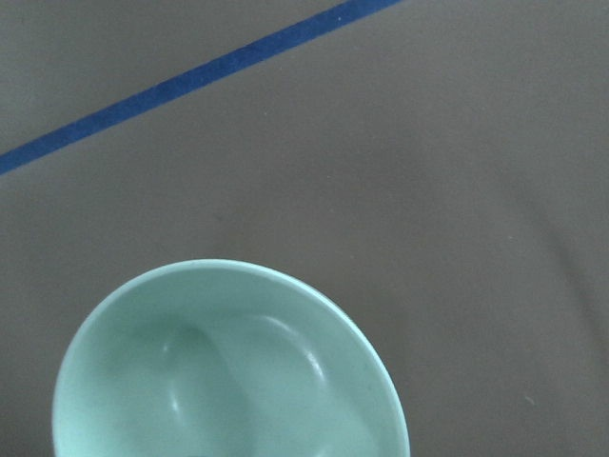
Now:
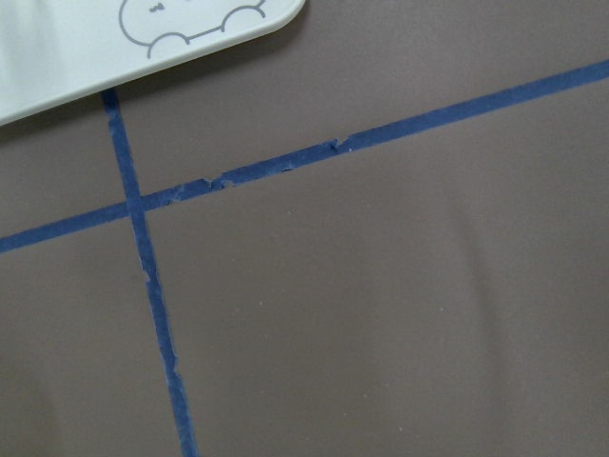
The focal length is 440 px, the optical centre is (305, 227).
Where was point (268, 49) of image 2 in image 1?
out of view
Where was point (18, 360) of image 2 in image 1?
[426, 159]
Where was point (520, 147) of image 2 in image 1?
out of view
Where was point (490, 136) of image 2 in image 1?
out of view
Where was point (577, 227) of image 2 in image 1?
out of view
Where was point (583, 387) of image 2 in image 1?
out of view
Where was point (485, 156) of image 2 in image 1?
out of view
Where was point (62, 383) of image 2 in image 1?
[503, 182]
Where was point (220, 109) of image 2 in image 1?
out of view
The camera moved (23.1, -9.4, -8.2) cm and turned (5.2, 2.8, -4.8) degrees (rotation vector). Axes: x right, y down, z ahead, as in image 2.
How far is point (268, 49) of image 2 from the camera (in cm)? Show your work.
In image 1: out of view, so can't triangulate
Depth by eye ≈ 27.2 cm
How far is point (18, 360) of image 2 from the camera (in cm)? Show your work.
In image 1: (426, 159)
Lens distortion: small
With the camera's turn undone = (426, 159) rotated by (-5.2, -2.8, 4.8) degrees = (406, 209)
Parallax in x = 406 - 18 = 388 px
Pixels from centre = 406 - 305 = 101 px
Depth = (focal length × move right - pixels from centre × move ahead) / parallax = (440 × 23.1 - 101 × (-8.2)) / 388 = (10164 - (-828.2)) / 388 = 10992.2 / 388 = 28.3 cm
